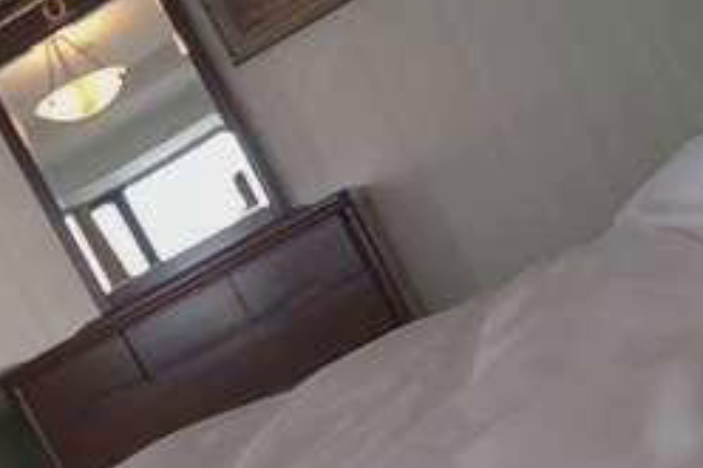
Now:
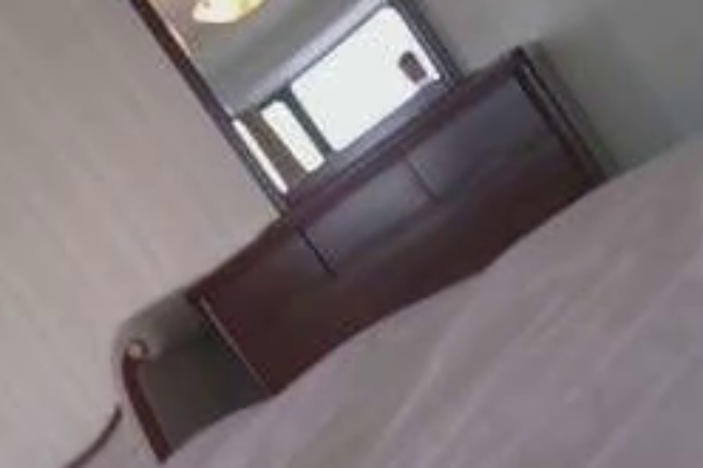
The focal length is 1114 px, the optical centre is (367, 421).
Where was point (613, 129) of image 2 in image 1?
[422, 275]
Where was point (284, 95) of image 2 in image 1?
[117, 197]
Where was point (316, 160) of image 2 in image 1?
[141, 265]
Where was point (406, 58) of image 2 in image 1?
[240, 177]
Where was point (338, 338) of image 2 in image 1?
[147, 439]
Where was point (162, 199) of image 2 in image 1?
out of view
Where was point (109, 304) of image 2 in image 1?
out of view
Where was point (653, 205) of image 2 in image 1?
[438, 349]
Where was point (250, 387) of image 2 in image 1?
out of view
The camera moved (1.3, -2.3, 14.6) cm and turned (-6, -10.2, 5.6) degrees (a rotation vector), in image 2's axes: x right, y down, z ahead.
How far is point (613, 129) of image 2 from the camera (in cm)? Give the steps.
Same point in image 1: (422, 275)
Lens distortion: small
Without the rotation = (422, 275) rotated by (6, 10.2, -5.6) degrees = (607, 134)
Shift in x = 607 − 613 = -6 px, too small to triangulate
Depth by eye ≈ 319.8 cm
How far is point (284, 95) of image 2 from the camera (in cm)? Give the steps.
Same point in image 1: (117, 197)
Lens distortion: small
Without the rotation = (117, 197) rotated by (6, 10.2, -5.6) degrees = (289, 96)
Shift in x = 289 − 284 = 5 px, too small to triangulate
Depth by eye ≈ 337.2 cm
